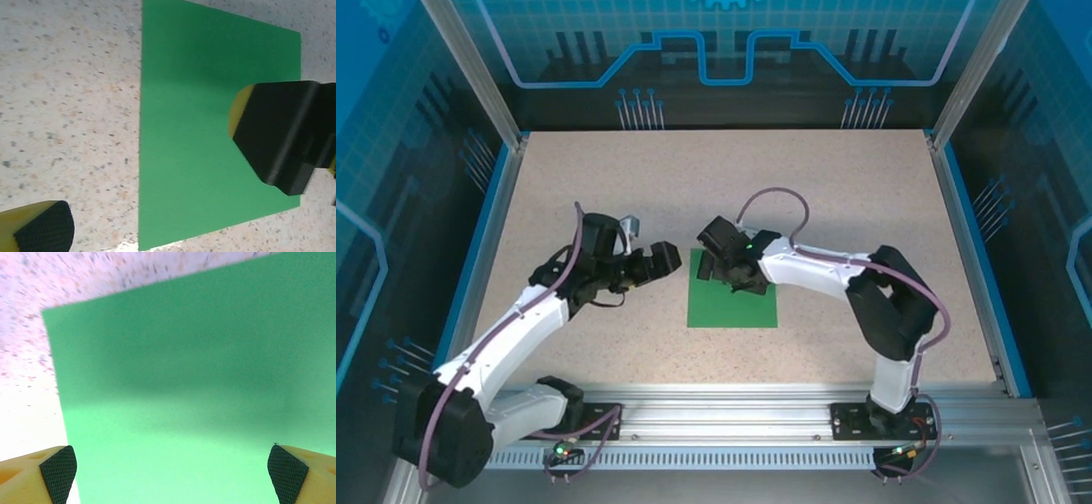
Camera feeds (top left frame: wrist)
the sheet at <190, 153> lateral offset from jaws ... left by 23 millimeters
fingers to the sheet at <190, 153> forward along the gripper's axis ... 143 millimeters
